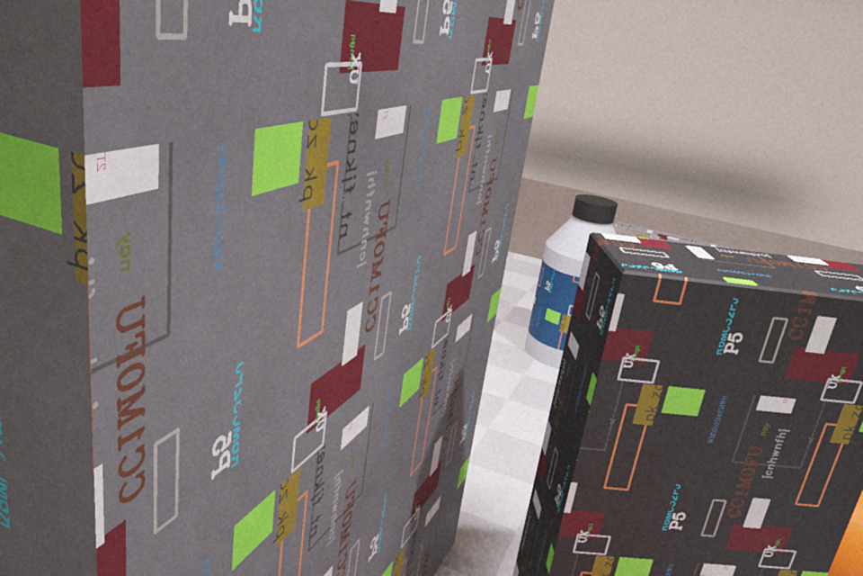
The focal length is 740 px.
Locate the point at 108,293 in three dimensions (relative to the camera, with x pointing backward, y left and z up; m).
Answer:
(-0.103, 0.045, -0.001)

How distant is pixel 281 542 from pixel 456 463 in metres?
0.147

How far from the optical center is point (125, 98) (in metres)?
0.096

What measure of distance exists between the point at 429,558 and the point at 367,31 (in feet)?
0.770

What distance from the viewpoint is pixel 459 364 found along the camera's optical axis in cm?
27.9

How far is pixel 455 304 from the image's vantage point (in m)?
0.253

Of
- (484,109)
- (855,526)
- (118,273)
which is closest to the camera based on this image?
(118,273)

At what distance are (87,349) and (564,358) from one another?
6.90 inches

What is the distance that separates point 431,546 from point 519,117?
0.588 feet

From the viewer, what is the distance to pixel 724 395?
0.220 meters

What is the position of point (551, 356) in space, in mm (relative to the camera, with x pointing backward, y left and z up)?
(-545, -88, -50)

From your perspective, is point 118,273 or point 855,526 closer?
point 118,273

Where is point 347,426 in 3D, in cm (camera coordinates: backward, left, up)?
(-19.4, 2.2, -3.6)

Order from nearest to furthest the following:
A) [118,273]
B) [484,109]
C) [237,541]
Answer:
1. [118,273]
2. [237,541]
3. [484,109]

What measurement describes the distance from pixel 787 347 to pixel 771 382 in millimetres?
11

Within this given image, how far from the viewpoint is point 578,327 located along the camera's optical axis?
0.239m

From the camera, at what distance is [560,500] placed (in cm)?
23.8

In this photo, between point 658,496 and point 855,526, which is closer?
point 658,496

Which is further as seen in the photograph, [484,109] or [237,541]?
[484,109]

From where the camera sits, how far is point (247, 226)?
0.423 feet

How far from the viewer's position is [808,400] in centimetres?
22.2

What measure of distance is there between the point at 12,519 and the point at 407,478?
150mm

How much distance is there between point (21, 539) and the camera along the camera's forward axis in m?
0.122
